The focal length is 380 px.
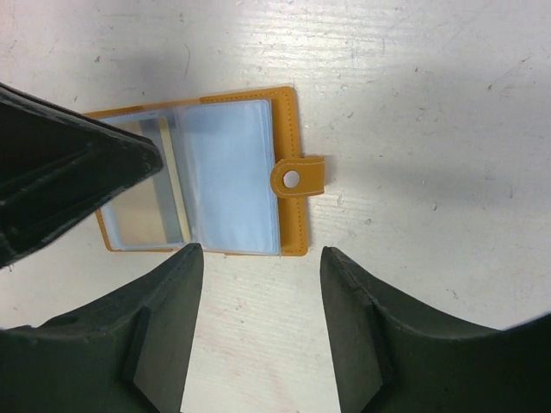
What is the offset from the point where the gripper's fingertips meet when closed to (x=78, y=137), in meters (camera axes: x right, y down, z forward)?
(-0.077, -0.047, 0.006)

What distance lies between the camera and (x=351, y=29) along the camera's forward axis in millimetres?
200

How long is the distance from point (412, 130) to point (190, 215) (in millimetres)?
149

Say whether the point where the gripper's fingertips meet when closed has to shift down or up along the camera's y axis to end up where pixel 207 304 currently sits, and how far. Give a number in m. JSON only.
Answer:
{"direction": "down", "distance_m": 0.056}

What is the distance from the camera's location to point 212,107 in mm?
222

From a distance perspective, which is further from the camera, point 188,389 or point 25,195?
point 188,389

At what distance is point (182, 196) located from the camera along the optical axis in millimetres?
249

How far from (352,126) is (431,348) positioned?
7.01 inches

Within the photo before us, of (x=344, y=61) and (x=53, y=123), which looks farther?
(x=344, y=61)

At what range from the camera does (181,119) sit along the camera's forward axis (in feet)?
0.770

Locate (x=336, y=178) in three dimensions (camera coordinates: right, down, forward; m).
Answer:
(0.037, -0.017, 0.228)

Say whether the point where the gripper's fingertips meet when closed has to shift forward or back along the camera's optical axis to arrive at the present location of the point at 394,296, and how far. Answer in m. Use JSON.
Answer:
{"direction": "back", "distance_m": 0.057}

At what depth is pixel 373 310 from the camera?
82 mm

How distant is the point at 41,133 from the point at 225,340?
20.4 centimetres

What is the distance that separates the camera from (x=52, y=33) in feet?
0.802

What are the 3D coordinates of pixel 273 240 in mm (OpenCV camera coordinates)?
(-1, 21, 232)

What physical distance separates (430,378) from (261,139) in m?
0.177

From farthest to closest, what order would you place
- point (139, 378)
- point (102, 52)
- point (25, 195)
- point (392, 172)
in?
point (102, 52)
point (392, 172)
point (25, 195)
point (139, 378)

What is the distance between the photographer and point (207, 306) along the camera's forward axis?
0.284 m

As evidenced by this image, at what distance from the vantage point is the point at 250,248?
0.239m

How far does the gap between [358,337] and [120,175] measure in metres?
0.133

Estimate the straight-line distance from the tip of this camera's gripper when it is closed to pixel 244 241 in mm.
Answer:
92

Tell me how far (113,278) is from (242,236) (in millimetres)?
132

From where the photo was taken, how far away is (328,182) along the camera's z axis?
0.230 meters

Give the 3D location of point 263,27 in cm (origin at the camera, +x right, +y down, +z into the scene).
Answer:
(-0.7, -10.2, 21.1)

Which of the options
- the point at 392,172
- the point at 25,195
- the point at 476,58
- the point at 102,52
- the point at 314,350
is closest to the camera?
the point at 25,195

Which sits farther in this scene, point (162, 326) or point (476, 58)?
point (476, 58)
